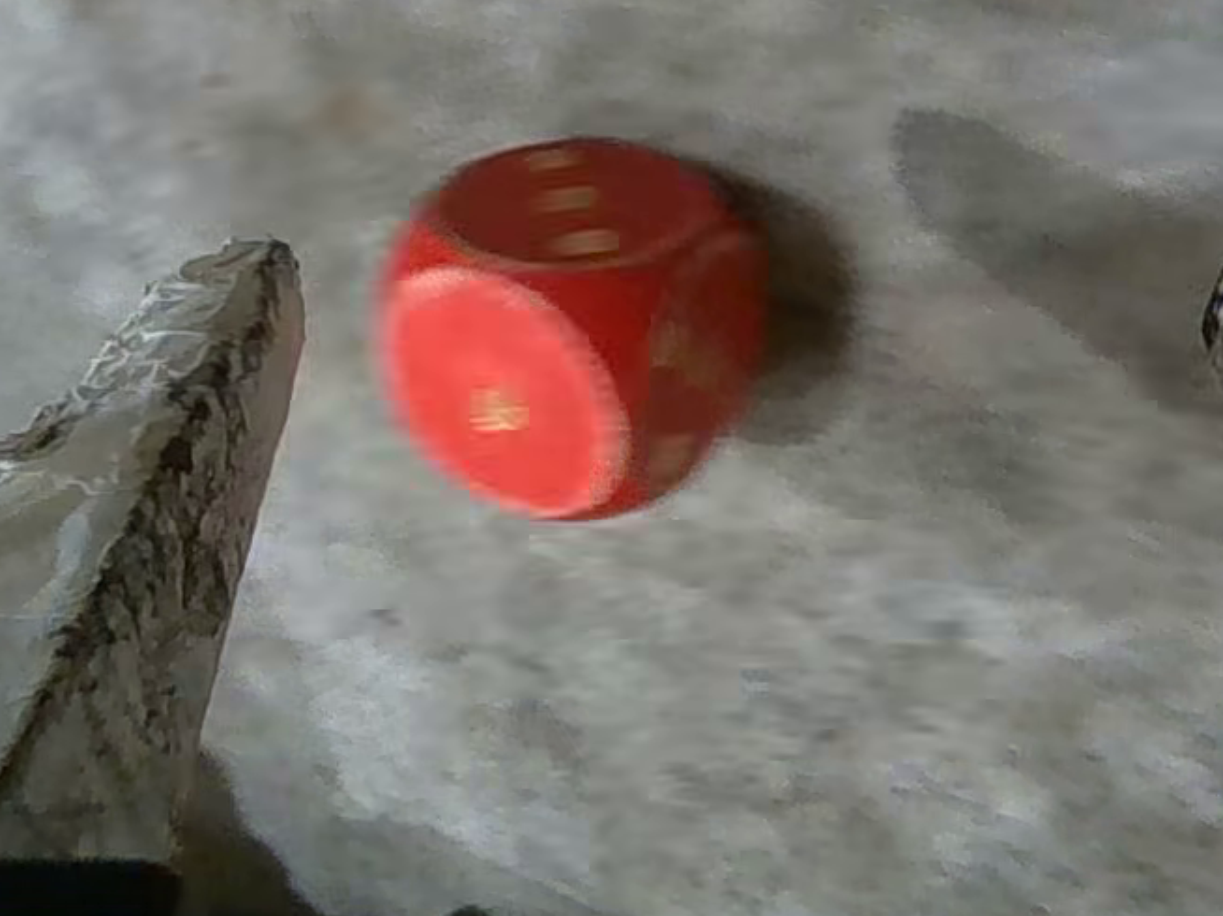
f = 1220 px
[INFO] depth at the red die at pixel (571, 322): 17.7 centimetres
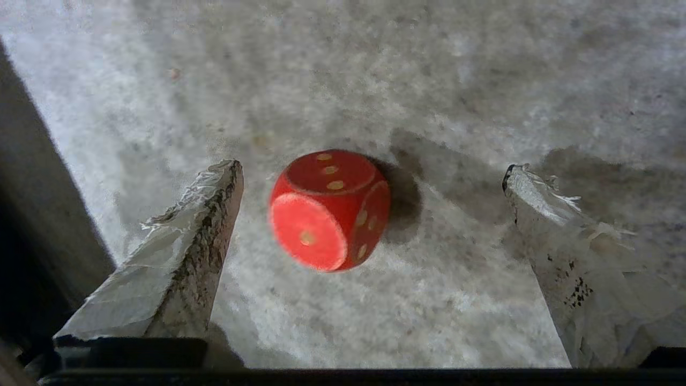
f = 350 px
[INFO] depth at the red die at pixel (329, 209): 15.8 centimetres
